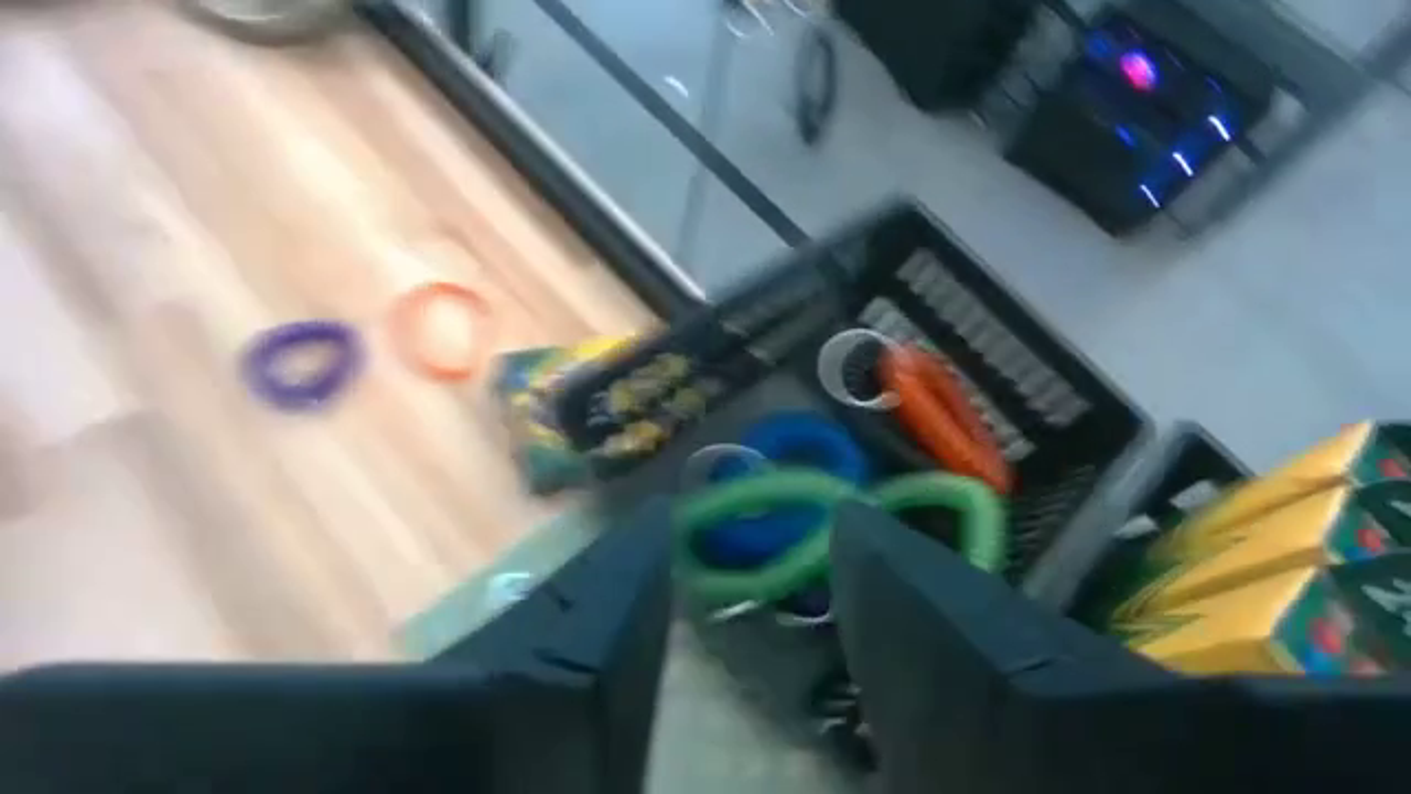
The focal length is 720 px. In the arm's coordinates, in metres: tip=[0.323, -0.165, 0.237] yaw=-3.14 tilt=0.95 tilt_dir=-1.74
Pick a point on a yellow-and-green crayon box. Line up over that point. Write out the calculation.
Yellow-and-green crayon box: at (1345, 526)
Where the gripper would land: (590, 739)
Gap right in the image ~ 0.134 m
Gap up in the image ~ 0.016 m
Image right, in the arm's axes = (cos(yaw), sin(yaw)) = (cos(-3.14), sin(-3.14)) = (-1.000, -0.002)
Image up, in the arm's axes = (-sin(yaw), cos(yaw)) = (0.002, -1.000)
Move = gap right * image right + gap up * image up = 0.134 * (-1.000, -0.002) + 0.016 * (0.002, -1.000) = (-0.134, -0.016) m
New position = tip + move = (0.323, -0.165) + (-0.134, -0.016) = (0.189, -0.181) m
Length of the move = sqrt((-0.134)**2 + (-0.016)**2) = 0.135 m
Lined up before moving (within 0.02 m)? 0.135 >= 0.02, so no
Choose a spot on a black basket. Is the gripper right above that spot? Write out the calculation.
Black basket: at (889, 276)
Where the gripper would land: (590, 739)
Gap right in the image ~ 0.073 m
Gap up in the image ~ 0.128 m
Image right, in the arm's axes = (cos(yaw), sin(yaw)) = (cos(-3.14), sin(-3.14)) = (-1.000, -0.002)
Image up, in the arm's axes = (-sin(yaw), cos(yaw)) = (0.002, -1.000)
Move = gap right * image right + gap up * image up = 0.073 * (-1.000, -0.002) + 0.128 * (0.002, -1.000) = (-0.073, -0.128) m
New position = tip + move = (0.323, -0.165) + (-0.073, -0.128) = (0.250, -0.293) m
Length of the move = sqrt((-0.073)**2 + (-0.128)**2) = 0.147 m
Lined up (within 0.02 m)? 0.147 >= 0.02, so no
